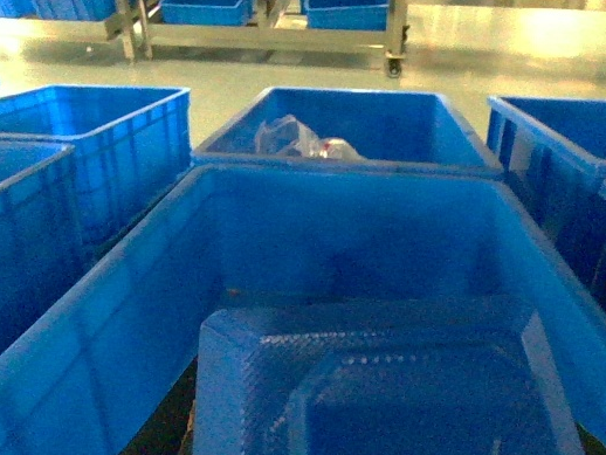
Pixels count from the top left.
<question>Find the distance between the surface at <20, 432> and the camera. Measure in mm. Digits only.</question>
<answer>234</answer>
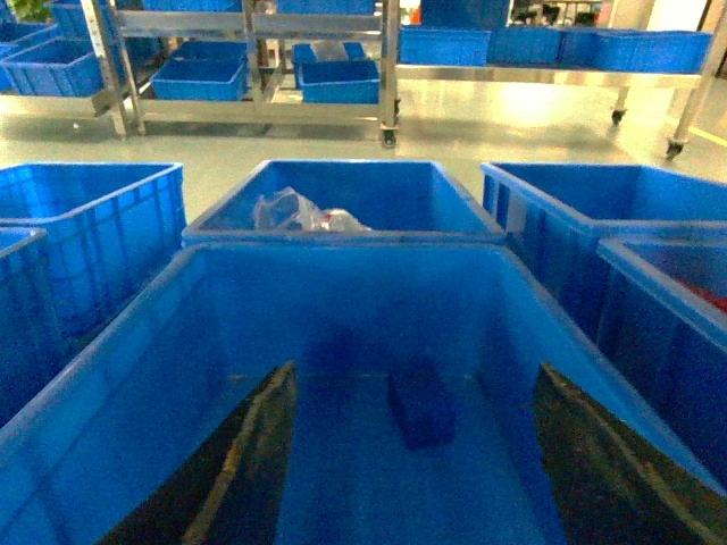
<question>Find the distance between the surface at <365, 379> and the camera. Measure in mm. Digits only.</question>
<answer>506</answer>
